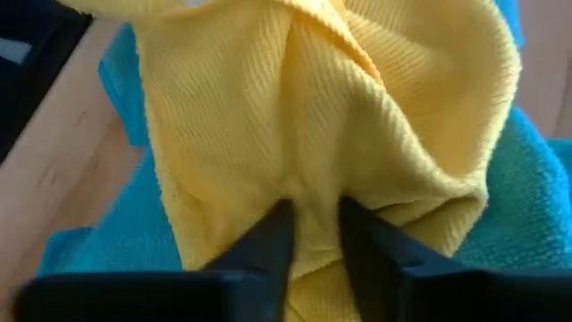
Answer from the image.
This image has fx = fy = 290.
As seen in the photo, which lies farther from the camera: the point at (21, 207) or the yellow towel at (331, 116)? the point at (21, 207)
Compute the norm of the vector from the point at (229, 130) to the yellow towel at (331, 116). 32 millimeters
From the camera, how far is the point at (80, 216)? 126 millimeters
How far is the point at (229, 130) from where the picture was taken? 93 millimeters
